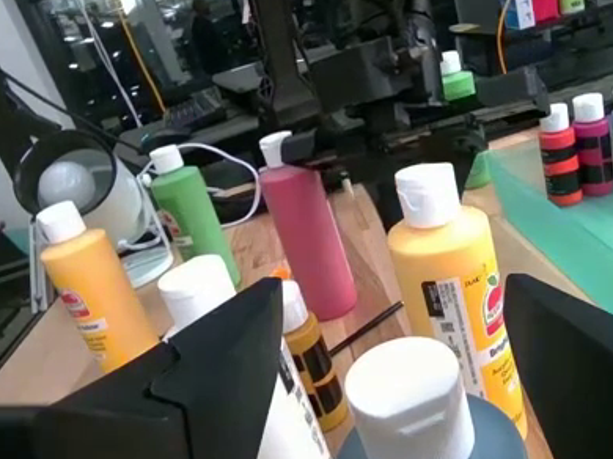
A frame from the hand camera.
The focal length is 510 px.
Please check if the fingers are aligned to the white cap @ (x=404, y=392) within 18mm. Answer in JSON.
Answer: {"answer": false}
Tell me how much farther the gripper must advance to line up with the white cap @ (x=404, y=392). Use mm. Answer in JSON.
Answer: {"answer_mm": 5}
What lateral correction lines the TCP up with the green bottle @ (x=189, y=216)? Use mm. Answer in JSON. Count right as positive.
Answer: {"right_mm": -178}
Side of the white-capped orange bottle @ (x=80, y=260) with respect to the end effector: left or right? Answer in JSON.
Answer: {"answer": "left"}
